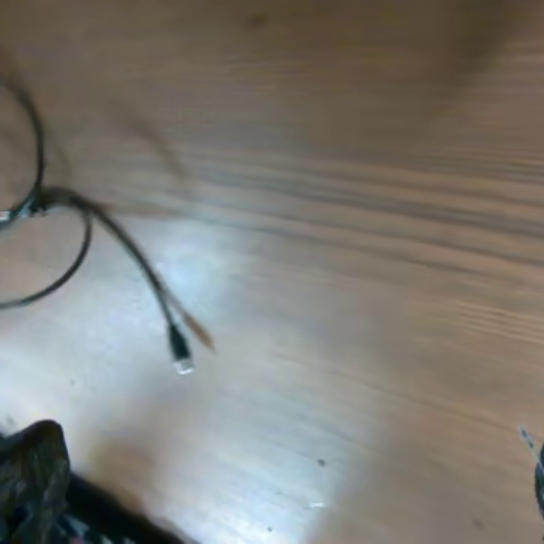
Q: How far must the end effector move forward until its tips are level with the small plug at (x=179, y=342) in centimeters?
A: about 18.2 cm
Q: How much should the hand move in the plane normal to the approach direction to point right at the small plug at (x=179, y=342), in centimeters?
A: 7.9 cm to the left and 9.3 cm down
